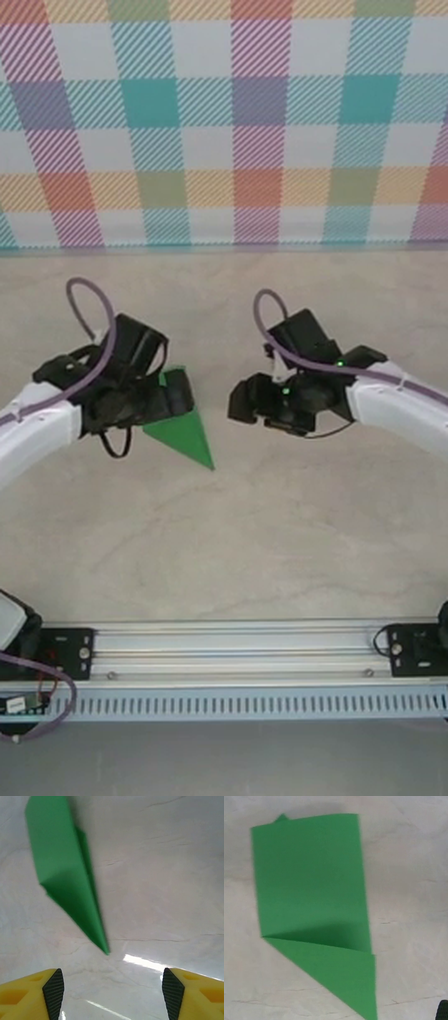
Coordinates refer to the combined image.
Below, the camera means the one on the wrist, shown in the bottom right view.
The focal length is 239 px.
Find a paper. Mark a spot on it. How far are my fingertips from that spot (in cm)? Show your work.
Where the fingertips would meet: at (318, 1013), depth ≈ 9.3 cm
Paper: at (311, 904), depth ≈ 21.9 cm
Forward = object depth - fingertip depth = 21.9 - 9.3 = 12.6 cm
Right of the fingertips ≈ -0.6 cm
Down from the fingertips ≈ -5.2 cm
Total distance = √(forward² + right² + down²) = √(12.6² + (-0.6)² + (-5.2)²) = 13.6 cm
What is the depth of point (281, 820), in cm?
21.5
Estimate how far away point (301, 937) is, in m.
0.22
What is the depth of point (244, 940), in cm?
20.6
